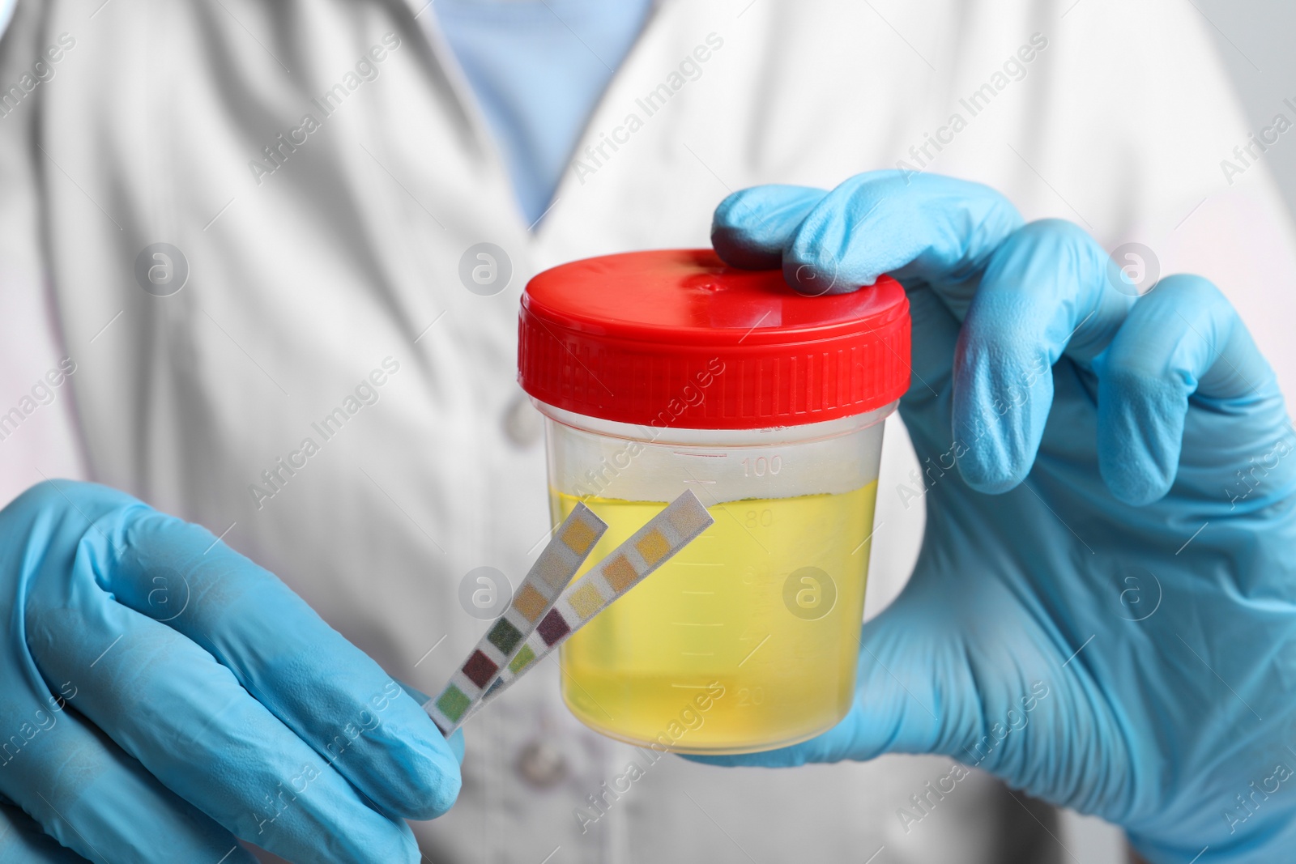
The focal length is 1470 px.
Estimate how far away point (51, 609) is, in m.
0.28
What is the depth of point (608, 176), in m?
0.35
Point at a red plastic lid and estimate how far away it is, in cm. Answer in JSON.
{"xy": [708, 342], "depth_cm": 23.5}
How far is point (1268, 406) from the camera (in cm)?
31.1
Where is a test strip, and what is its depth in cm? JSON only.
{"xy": [607, 585], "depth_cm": 24.4}
